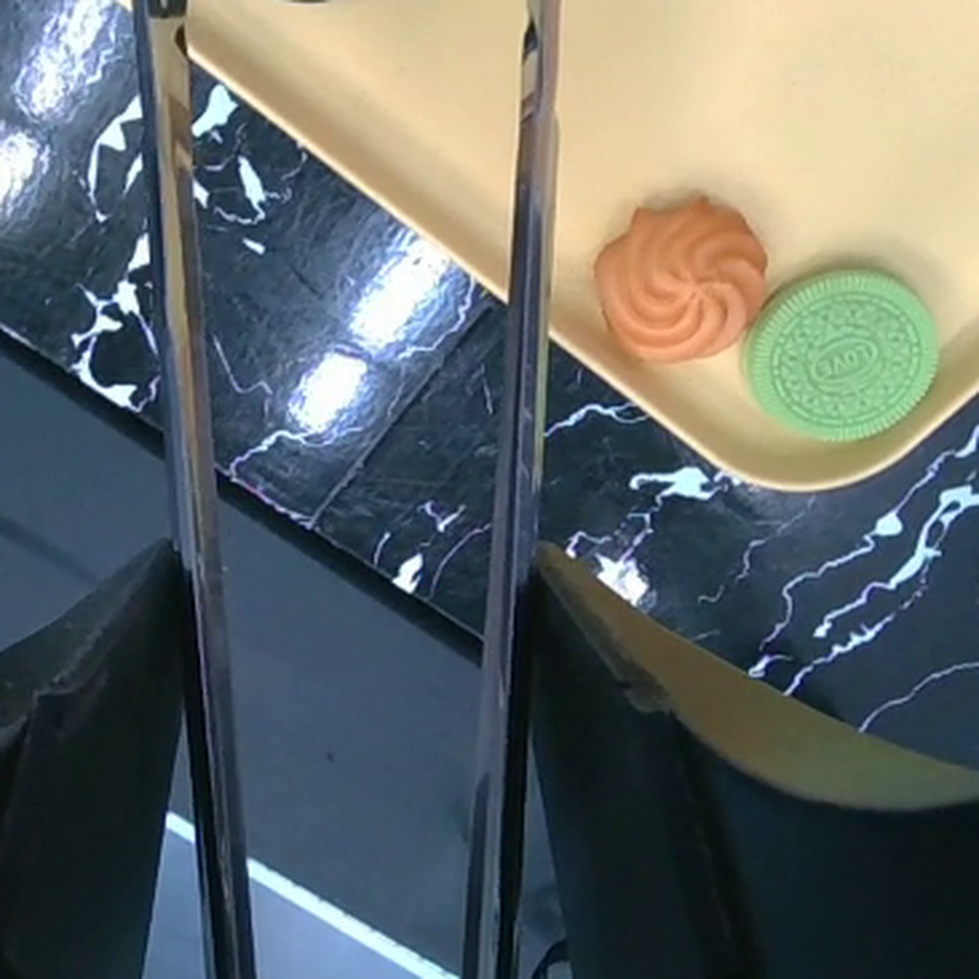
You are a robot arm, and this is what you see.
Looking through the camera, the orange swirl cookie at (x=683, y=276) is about 25 cm away.
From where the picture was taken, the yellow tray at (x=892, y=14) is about 23 cm away.
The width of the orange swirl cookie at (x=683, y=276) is 4 cm.
